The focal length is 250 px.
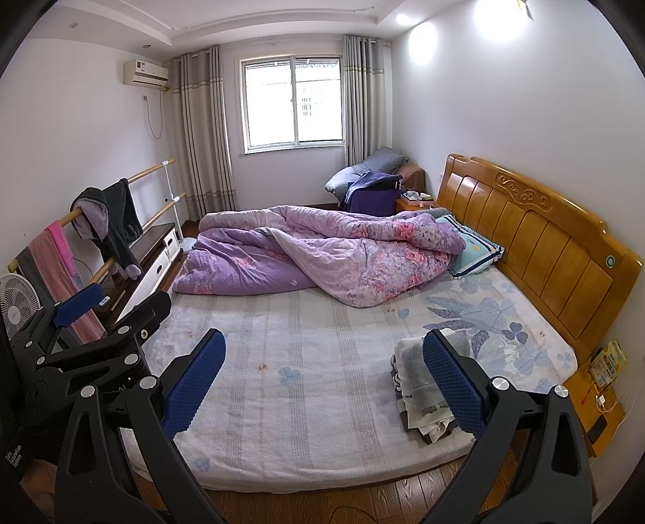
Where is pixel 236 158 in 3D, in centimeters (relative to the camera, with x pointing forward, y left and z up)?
(299.0, 114.6, 141.4)

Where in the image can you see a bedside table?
[583, 408]

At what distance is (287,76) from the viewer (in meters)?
2.548

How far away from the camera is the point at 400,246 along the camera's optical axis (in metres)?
1.236

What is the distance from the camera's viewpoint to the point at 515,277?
3.571ft

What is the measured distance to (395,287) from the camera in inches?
44.95

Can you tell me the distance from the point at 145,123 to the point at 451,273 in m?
3.399

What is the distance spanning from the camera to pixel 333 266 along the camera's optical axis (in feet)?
3.955

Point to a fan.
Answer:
[16, 306]

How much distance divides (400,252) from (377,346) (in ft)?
1.667

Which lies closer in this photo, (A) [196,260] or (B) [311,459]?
(B) [311,459]

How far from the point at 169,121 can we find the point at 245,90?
112.6 cm

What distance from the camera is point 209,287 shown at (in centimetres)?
120.2

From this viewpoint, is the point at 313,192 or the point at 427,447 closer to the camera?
the point at 427,447

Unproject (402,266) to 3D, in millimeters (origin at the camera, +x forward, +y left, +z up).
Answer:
(1161, -388, -11)

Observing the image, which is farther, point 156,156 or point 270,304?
point 156,156

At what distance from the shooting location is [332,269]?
47.44 inches

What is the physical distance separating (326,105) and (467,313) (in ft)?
9.877

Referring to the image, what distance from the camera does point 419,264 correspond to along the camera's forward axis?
1.169 m
